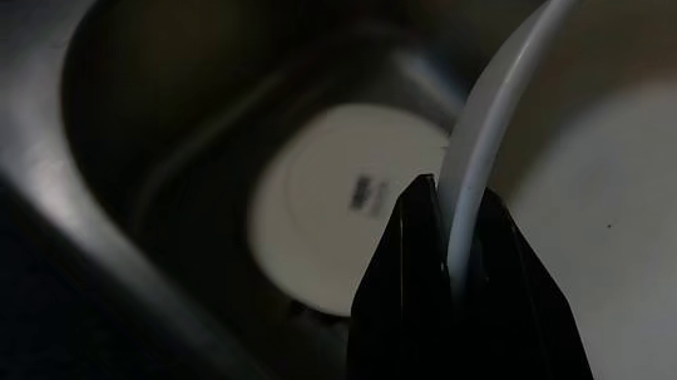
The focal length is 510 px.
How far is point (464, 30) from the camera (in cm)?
44.4
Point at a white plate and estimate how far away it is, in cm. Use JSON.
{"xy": [335, 200], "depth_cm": 35.3}
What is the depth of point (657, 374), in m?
0.139
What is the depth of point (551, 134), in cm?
12.4
